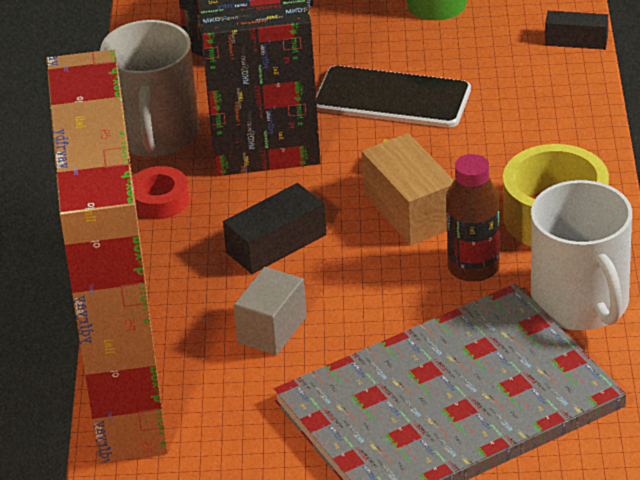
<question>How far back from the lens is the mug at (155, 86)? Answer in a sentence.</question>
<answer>The depth is 234 centimetres.</answer>
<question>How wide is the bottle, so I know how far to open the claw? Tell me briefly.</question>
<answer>5 centimetres wide.</answer>
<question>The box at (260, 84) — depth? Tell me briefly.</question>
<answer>Estimated at 230 centimetres.</answer>
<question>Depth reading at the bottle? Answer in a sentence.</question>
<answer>It's about 218 centimetres away.</answer>
